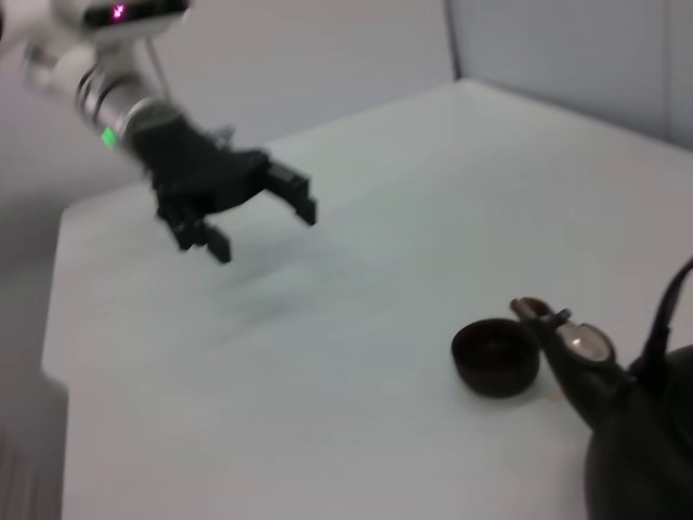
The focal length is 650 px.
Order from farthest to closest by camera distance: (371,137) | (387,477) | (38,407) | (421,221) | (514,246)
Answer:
(38,407), (371,137), (421,221), (514,246), (387,477)

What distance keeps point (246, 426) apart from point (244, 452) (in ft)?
0.070

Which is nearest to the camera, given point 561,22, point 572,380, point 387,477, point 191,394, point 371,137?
point 572,380

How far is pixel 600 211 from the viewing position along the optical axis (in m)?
0.550

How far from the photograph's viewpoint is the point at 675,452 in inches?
9.21

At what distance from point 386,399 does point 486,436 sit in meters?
0.068

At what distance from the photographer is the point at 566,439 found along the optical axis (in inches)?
13.77

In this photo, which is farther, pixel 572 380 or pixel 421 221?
pixel 421 221

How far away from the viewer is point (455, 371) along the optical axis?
415 mm

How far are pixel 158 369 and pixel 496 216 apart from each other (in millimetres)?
311

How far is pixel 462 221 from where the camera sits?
0.586 m

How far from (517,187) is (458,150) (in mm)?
133

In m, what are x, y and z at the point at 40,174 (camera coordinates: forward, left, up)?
(0.821, 0.388, 0.108)

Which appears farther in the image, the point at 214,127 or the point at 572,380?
the point at 214,127

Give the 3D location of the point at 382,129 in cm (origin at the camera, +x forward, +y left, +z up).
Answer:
(84.7, -3.7, 17.1)

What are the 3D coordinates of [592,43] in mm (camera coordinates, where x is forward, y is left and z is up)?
(694, -250, 228)

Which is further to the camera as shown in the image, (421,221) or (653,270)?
(421,221)

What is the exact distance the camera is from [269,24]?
0.834 metres

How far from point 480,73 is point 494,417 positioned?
0.659 m

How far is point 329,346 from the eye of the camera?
0.464 metres

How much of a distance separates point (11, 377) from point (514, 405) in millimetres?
774

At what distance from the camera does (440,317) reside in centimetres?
46.6

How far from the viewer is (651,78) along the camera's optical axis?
637mm
